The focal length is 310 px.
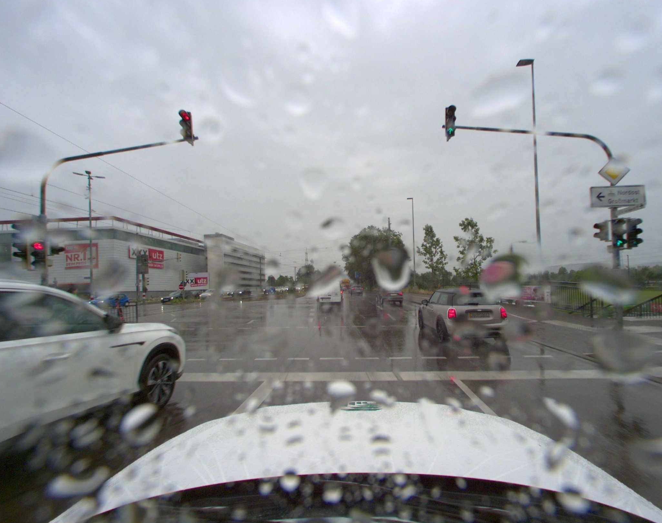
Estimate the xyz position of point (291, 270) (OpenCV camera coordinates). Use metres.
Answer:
(-4.37, 1.04, 35.73)

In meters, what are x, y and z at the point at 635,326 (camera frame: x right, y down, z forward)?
(9.09, 1.89, 8.60)

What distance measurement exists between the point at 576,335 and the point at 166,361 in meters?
9.54

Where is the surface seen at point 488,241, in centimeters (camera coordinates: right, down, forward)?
(1306, -164, 2514)

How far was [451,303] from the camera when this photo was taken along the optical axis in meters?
7.37

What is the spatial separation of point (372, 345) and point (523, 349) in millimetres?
3477

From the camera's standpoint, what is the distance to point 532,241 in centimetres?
956

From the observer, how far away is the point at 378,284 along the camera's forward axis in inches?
2299

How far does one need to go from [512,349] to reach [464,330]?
1151 mm

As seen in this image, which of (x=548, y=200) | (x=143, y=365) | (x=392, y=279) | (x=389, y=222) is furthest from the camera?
(x=392, y=279)

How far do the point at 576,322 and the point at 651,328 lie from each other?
6.60 ft

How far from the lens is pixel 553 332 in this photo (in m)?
8.55

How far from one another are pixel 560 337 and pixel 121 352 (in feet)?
31.1

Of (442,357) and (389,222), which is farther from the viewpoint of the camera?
(389,222)

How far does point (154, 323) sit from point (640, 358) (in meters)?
8.37

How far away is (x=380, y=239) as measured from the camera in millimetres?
69200

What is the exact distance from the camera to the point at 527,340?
25.4ft

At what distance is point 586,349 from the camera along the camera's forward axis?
639 centimetres

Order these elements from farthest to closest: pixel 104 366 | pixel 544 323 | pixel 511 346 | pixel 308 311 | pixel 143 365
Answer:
pixel 308 311, pixel 544 323, pixel 511 346, pixel 143 365, pixel 104 366

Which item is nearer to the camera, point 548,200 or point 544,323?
point 548,200

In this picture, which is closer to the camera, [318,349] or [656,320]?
[318,349]

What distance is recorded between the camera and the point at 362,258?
71.5 metres

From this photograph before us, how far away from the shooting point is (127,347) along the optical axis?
11.5 ft
